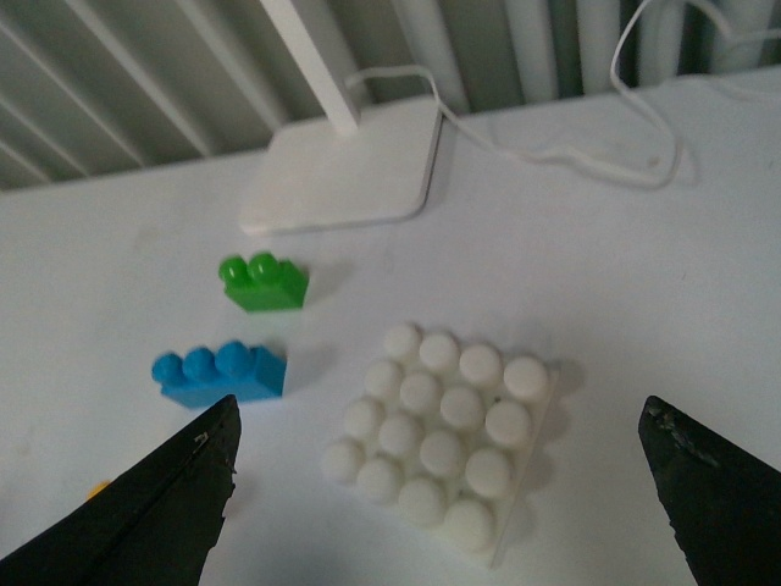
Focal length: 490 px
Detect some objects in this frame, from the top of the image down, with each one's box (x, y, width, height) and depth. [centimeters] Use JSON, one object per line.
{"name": "white cable", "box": [345, 0, 436, 189], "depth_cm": 41.3}
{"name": "green toy block", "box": [218, 251, 91, 62], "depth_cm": 41.9}
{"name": "blue toy block", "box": [151, 341, 135, 68], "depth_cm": 36.9}

